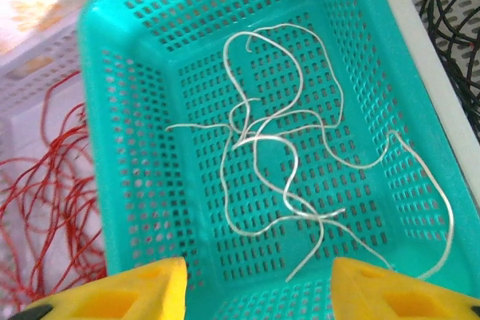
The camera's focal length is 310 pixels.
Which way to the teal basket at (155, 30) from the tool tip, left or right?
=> left
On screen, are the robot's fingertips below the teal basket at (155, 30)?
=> Yes.
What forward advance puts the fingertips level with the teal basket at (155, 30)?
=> Close to 30 centimeters.
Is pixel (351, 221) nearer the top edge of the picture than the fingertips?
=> Yes.
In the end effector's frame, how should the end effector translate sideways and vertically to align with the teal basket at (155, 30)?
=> It's 12 centimeters to the left and 5 centimeters up in the gripper's frame.
